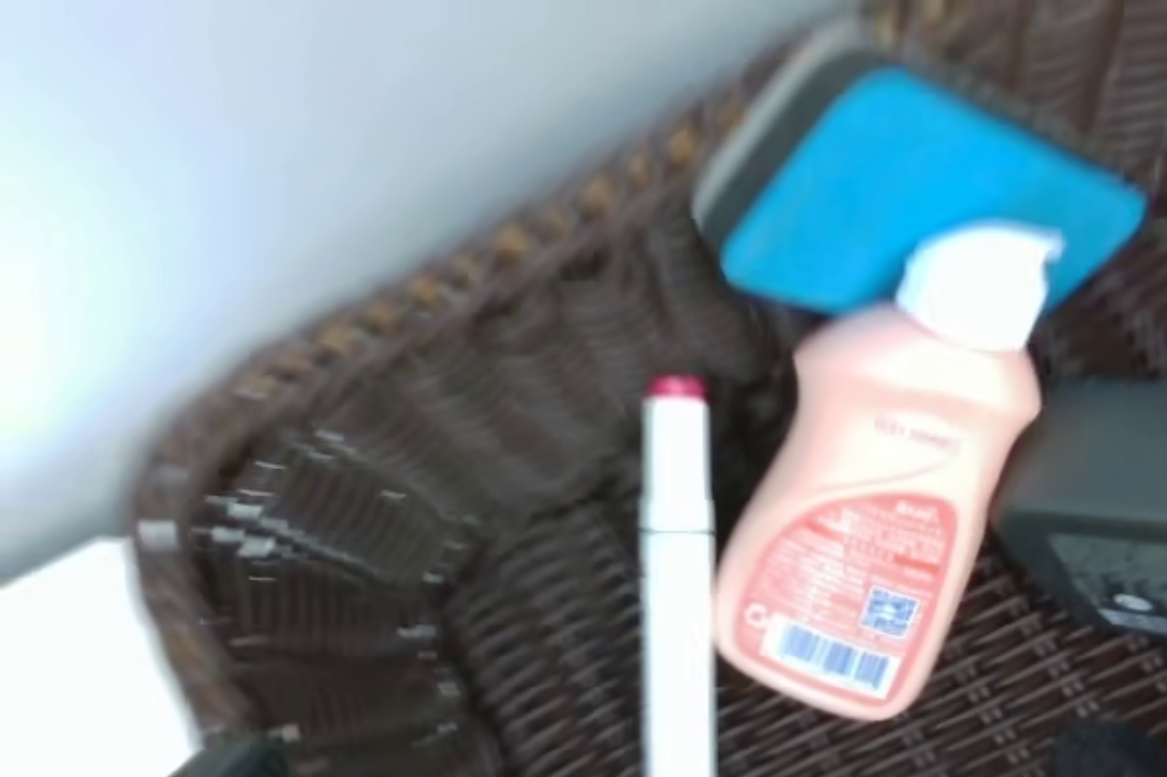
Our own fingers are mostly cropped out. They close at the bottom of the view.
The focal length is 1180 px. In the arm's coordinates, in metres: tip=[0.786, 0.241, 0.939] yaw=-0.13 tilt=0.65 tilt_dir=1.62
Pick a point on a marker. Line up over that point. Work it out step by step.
Marker: at (678, 625)
Where the gripper would land: (742, 756)
Gap right in the picture ≈ -0.013 m
Gap up in the picture ≈ 0.031 m
Picture right, in the arm's axes = (cos(yaw), sin(yaw)) = (cos(-0.13), sin(-0.13)) = (0.992, -0.130)
Picture up, in the arm's axes = (-sin(yaw), cos(yaw)) = (0.130, 0.992)
Move = gap right · picture right + gap up · picture up = -0.013 · (0.992, -0.130) + 0.031 · (0.130, 0.992) = (-0.009, 0.032) m
New position = tip + move = (0.786, 0.241) + (-0.009, 0.032) = (0.777, 0.273) m
Distance to move = √((-0.009)² + 0.032²) = 0.033 m
Already lined up (within 0.02 m)? 0.033 ≥ 0.02, so no
